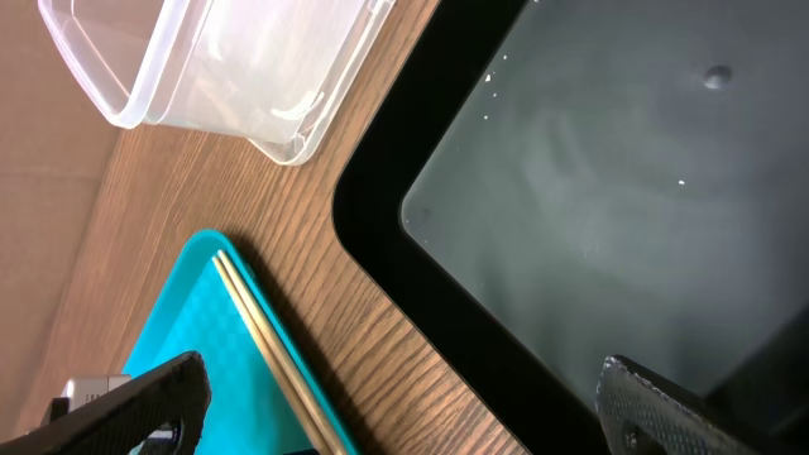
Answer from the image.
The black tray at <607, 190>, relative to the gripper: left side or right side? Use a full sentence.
Relative to the end effector, the black tray at <607, 190> falls on the right.
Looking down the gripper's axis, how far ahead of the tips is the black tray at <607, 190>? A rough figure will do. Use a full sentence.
Along where the gripper points, the separation between its tips and the black tray at <607, 190> is 0.08 metres.
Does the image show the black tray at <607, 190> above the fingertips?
Yes.
